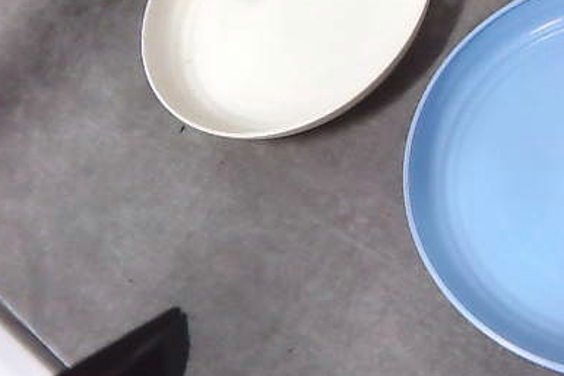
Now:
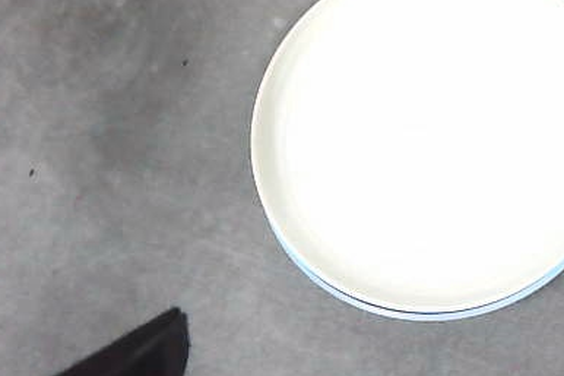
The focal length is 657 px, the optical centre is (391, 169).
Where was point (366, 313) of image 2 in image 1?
[501, 349]
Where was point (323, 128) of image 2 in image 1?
[483, 126]
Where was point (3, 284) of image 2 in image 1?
[140, 237]
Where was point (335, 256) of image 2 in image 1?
[476, 277]
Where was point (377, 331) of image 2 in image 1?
[512, 373]
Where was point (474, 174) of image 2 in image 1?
out of view
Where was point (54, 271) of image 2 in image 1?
[188, 233]
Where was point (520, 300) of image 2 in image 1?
out of view
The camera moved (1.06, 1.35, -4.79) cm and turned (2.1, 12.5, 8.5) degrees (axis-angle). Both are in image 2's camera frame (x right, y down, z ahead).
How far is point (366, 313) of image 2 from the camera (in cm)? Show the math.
Match in image 1: (501, 349)
Lens distortion: small
Without the rotation = (501, 349) rotated by (-2.1, -12.5, -8.5) degrees = (384, 364)
Parallax in y = 364 - 313 = 51 px
Pixels from centre = 364 - 169 = 195 px
Depth = (focal length · move down - pixels from centre · move ahead) / parallax = (657 · 1.35 - 195 · (-4.79)) / 51 = (886.95 - (-934.05)) / 51 = 1821 / 51 = 35.7 cm
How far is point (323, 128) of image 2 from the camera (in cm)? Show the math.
Match in image 1: (483, 126)
Lens distortion: small
Without the rotation = (483, 126) rotated by (-2.1, -12.5, -8.5) degrees = (334, 148)
Parallax in y = 148 - 128 = 20 px
Pixels from centre = 148 - 169 = -21 px
Depth = (focal length · move down - pixels from centre · move ahead) / parallax = (657 · 1.35 - (-21) · (-4.79)) / 20 = (886.95 - 100.59) / 20 = 786.36 / 20 = 39.3 cm
